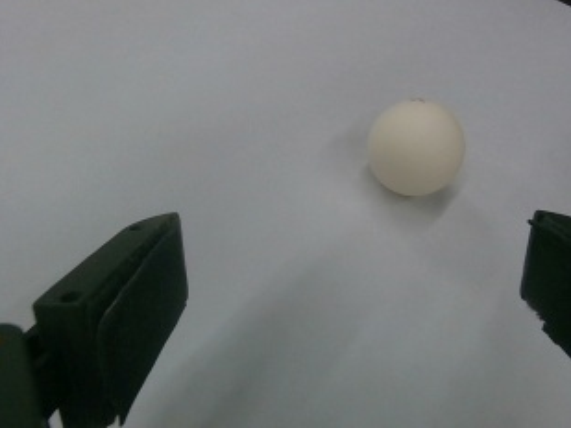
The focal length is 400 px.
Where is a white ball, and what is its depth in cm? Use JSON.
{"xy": [416, 139], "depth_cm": 15.2}
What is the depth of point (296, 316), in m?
0.140
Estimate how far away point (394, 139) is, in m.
0.155
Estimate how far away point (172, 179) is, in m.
0.167
